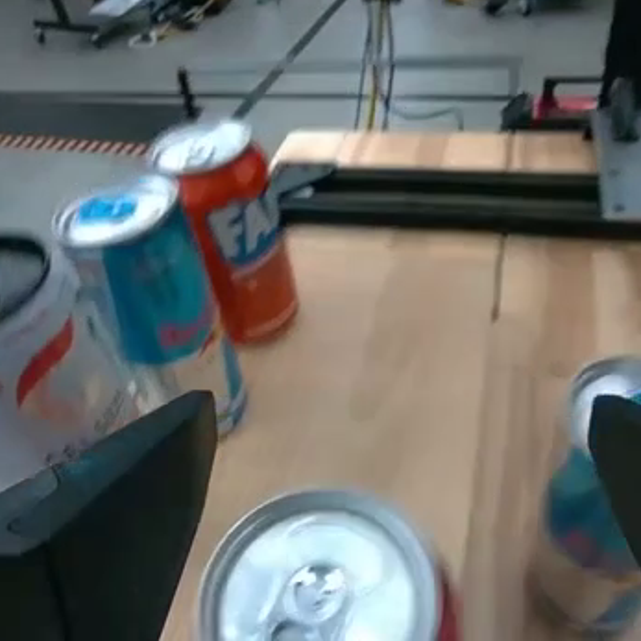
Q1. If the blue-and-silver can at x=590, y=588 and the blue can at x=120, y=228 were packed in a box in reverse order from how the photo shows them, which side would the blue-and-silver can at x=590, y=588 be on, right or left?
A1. Left

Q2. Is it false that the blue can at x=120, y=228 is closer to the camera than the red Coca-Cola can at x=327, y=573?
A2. Yes

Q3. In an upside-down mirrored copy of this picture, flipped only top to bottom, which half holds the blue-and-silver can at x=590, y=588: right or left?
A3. Right

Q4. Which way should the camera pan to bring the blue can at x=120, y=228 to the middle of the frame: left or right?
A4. Left

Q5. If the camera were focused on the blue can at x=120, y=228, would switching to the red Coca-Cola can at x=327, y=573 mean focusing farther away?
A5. No

